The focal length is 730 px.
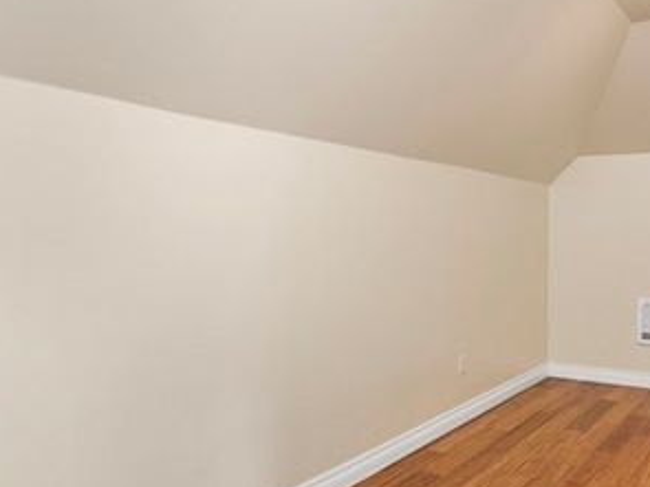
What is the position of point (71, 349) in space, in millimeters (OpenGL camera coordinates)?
(-809, -336, -2338)

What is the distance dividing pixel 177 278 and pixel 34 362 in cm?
62

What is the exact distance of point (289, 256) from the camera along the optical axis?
3261 millimetres

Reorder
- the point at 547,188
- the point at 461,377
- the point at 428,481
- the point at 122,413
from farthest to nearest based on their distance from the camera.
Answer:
the point at 547,188 → the point at 461,377 → the point at 428,481 → the point at 122,413

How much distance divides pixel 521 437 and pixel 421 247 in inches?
54.9

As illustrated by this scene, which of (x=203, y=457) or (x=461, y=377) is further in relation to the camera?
(x=461, y=377)

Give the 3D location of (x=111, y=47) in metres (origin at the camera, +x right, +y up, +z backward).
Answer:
(-0.66, 0.60, -2.23)

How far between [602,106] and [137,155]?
4207mm

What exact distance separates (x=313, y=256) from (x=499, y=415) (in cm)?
246

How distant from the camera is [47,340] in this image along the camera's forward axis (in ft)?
7.41

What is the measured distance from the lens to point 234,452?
299 centimetres

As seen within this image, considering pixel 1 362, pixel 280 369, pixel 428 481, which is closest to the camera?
pixel 1 362

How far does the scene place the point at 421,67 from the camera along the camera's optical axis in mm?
3506

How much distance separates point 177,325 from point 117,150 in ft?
2.25

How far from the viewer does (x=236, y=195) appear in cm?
296

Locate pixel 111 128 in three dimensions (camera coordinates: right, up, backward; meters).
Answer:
(-0.71, 0.38, -2.41)

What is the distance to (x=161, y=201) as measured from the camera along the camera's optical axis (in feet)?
8.59

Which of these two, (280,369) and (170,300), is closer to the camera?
(170,300)

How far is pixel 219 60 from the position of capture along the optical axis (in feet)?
8.40

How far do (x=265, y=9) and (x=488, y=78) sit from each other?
1.92 m

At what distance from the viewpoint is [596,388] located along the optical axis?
5.99 metres

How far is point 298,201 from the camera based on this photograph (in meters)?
3.31

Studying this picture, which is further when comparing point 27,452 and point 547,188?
point 547,188
